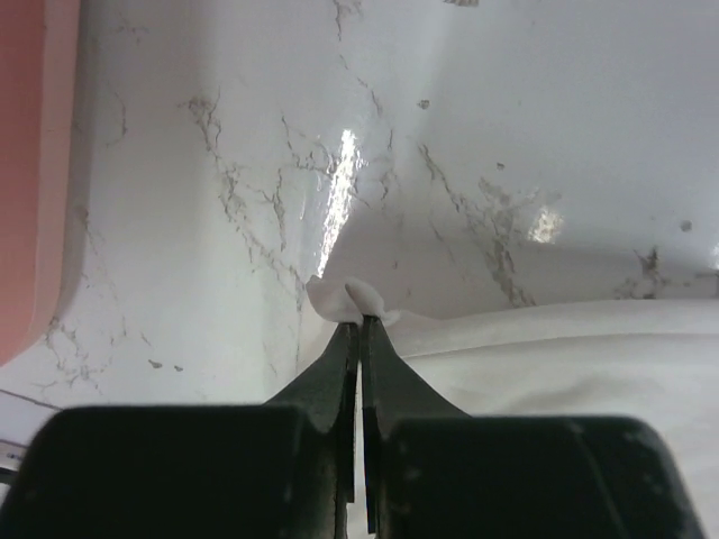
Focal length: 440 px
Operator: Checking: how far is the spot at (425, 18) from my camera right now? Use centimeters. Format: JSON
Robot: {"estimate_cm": 16.1}
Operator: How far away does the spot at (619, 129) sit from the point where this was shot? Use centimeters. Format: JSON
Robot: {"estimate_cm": 16.7}
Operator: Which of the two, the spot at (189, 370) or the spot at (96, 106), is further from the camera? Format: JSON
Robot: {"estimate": "spot at (189, 370)"}
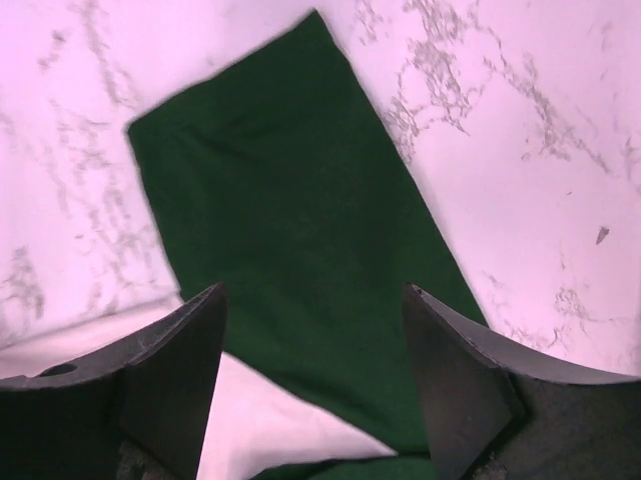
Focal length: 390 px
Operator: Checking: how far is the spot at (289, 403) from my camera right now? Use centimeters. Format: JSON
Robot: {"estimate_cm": 29.9}
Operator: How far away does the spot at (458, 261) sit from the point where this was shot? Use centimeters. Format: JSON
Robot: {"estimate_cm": 28.4}
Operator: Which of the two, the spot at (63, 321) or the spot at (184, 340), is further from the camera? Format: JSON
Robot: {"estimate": "spot at (63, 321)"}
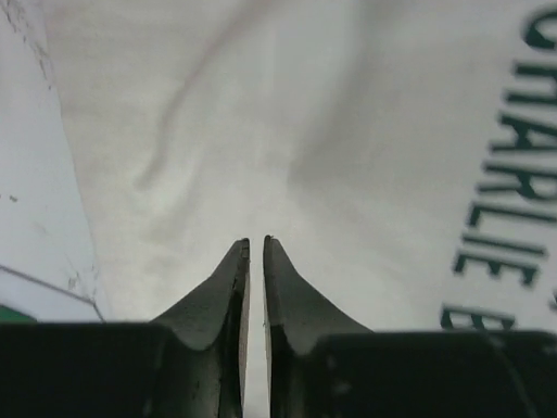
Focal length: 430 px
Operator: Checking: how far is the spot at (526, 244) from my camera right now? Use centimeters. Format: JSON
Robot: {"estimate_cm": 16.5}
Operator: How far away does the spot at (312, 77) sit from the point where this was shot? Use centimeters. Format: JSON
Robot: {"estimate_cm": 15.3}
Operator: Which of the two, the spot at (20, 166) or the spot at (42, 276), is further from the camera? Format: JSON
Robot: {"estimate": "spot at (42, 276)"}
